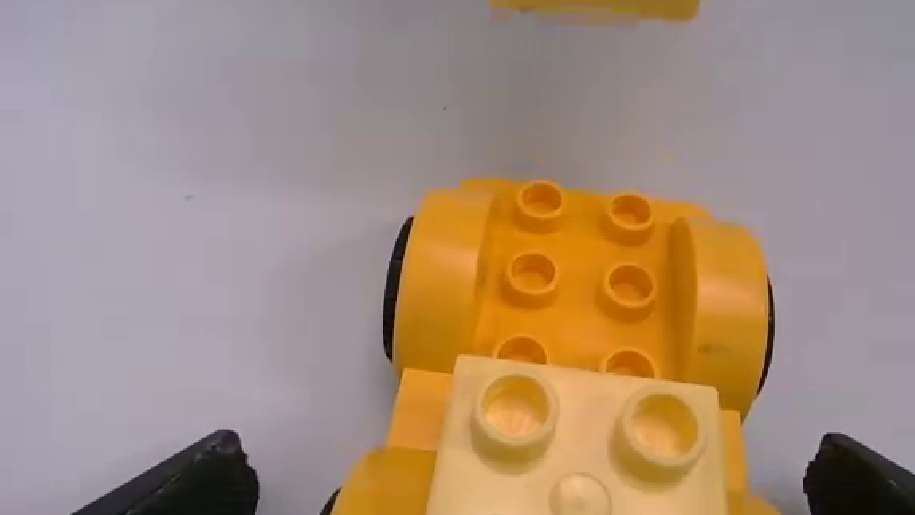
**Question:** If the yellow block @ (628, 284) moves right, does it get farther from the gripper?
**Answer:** Yes

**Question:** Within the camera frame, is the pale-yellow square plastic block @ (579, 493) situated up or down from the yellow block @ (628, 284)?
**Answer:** down

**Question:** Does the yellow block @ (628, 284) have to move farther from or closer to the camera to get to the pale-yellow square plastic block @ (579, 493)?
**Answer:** closer

